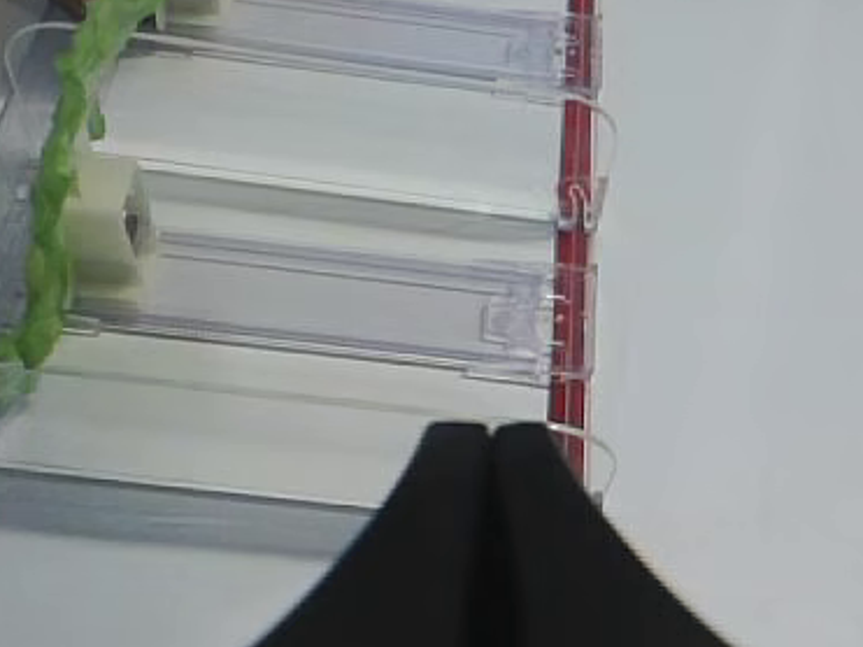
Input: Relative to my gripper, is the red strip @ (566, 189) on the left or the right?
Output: Right.
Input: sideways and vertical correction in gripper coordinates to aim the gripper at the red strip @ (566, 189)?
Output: 0.025 metres to the right / 0.052 metres down.
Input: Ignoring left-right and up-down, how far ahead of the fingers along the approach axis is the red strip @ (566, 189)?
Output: Around 0.249 metres.
